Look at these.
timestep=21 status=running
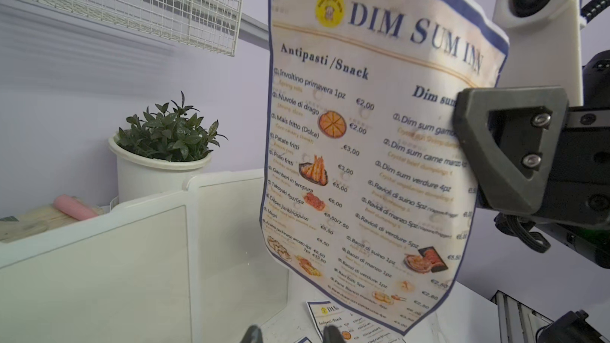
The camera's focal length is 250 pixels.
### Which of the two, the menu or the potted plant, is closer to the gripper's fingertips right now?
menu

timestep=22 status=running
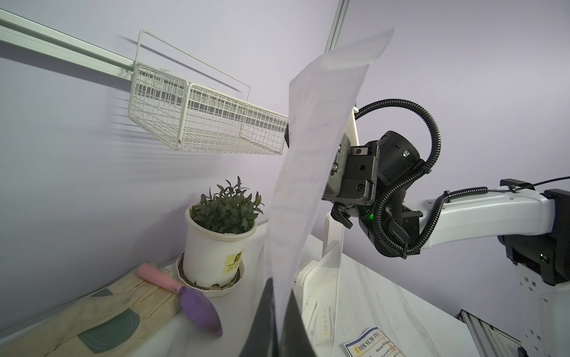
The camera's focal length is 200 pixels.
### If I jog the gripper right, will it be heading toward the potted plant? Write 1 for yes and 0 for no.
0

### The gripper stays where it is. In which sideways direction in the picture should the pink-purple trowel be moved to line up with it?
right

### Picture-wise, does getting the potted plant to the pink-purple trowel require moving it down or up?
down

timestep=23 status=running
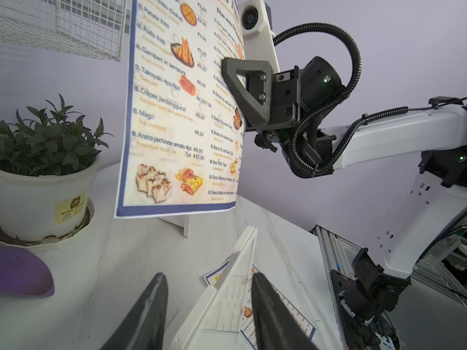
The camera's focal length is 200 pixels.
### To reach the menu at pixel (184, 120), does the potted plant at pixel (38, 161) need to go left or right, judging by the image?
right

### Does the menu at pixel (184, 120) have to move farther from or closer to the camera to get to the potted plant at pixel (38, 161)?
farther

